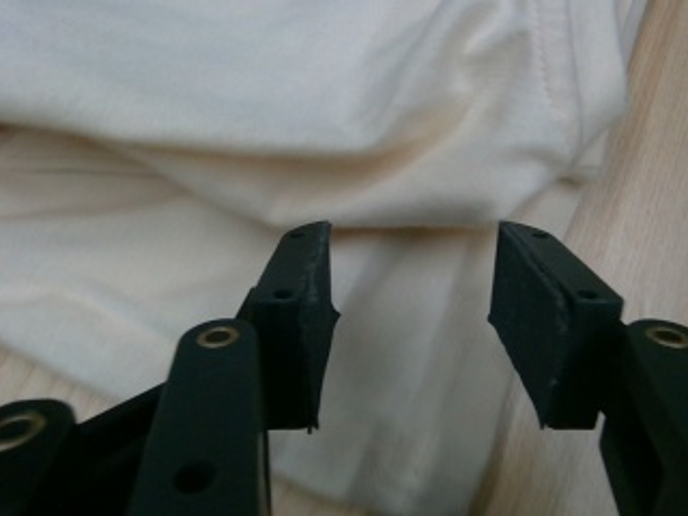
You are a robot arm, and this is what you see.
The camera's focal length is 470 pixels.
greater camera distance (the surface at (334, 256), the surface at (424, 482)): The surface at (334, 256).
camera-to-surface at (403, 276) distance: 123 mm.
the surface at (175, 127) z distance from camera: 139 mm.
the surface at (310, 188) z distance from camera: 135 mm.
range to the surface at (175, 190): 141 mm.
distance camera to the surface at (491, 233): 122 mm.
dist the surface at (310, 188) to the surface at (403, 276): 37 mm.
